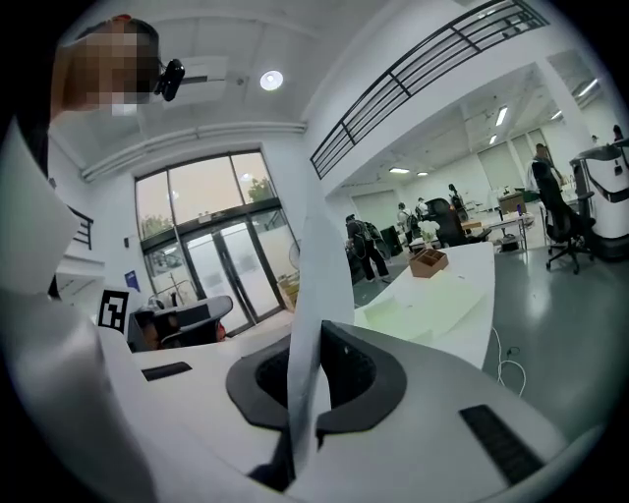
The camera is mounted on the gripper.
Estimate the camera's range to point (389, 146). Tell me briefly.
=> Close to 228 centimeters.
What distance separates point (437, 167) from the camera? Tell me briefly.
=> That's 454 centimeters.
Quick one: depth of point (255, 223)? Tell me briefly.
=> The depth is 346 centimeters.
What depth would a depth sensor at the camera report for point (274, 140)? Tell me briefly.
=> Depth: 377 centimeters.
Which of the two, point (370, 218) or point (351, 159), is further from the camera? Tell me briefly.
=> Point (370, 218).
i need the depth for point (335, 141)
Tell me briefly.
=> Approximately 326 centimeters.
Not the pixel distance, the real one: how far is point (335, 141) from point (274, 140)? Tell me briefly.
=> Roughly 191 centimeters in a straight line.
